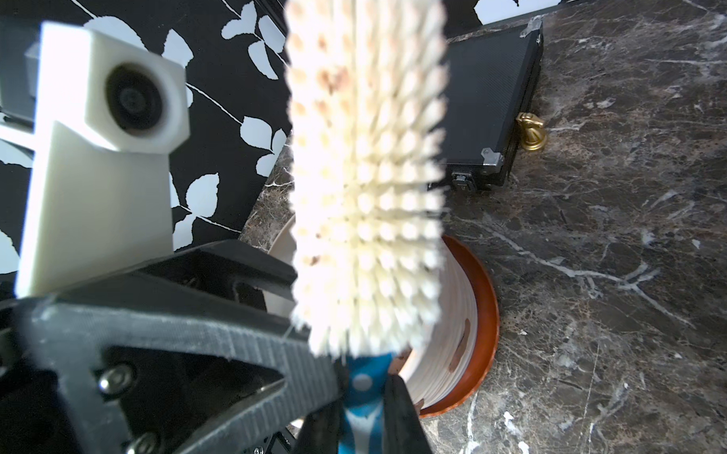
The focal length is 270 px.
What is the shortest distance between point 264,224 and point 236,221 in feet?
0.32

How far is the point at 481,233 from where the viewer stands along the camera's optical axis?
1.151 ft

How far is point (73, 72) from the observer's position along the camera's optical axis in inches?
2.87

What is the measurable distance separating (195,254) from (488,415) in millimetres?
313

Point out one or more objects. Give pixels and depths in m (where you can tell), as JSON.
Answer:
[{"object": "flat black case", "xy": [487, 112], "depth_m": 0.343}, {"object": "white brush", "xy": [364, 174]}]

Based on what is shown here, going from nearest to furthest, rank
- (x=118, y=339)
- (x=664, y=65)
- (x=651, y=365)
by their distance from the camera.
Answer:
(x=118, y=339), (x=651, y=365), (x=664, y=65)

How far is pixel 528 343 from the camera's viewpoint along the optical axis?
0.28m

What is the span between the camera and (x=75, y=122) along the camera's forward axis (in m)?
0.07

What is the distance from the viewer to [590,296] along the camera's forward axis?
0.893 feet

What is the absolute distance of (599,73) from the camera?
345 mm

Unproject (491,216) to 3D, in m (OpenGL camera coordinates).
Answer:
(0.167, 0.012, -0.352)

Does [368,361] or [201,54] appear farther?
[201,54]

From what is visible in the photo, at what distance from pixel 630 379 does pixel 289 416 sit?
1.026 ft

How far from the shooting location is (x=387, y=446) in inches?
2.41

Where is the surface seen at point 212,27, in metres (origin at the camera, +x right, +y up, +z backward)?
(-0.312, 0.384, -0.549)

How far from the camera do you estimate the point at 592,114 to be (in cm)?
33.1

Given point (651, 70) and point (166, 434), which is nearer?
point (166, 434)

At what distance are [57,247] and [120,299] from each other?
0.108ft
